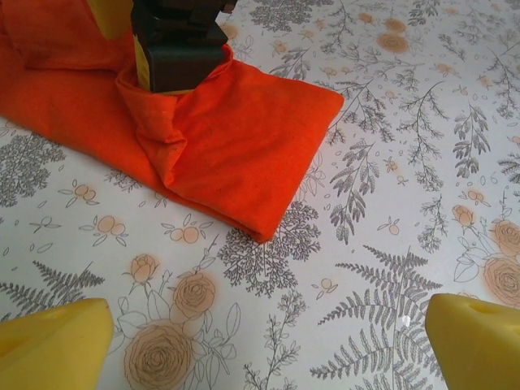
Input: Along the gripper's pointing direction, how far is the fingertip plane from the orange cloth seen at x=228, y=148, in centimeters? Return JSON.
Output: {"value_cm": 16}
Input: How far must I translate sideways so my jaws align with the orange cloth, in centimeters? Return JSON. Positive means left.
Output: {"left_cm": 3}
